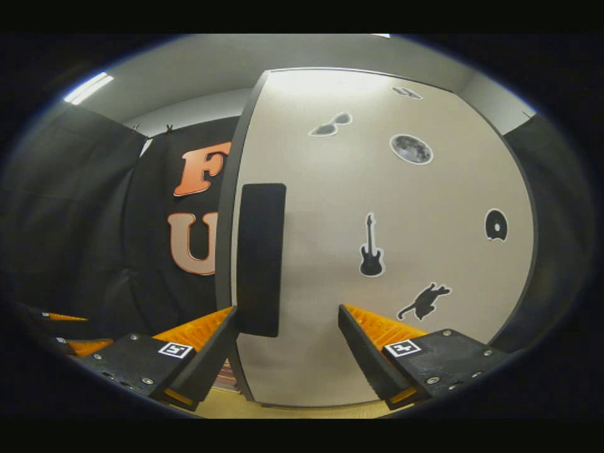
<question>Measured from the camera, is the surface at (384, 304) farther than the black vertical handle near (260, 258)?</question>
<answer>Yep.</answer>
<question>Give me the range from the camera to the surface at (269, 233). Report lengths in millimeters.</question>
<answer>~144 mm.</answer>
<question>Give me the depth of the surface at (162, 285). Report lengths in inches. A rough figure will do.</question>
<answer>~26 in.</answer>
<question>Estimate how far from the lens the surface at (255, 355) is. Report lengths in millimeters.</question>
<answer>~165 mm.</answer>
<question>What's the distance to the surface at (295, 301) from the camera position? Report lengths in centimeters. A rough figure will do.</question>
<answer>~17 cm.</answer>
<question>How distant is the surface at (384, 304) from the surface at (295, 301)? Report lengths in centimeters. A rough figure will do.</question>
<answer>~9 cm.</answer>
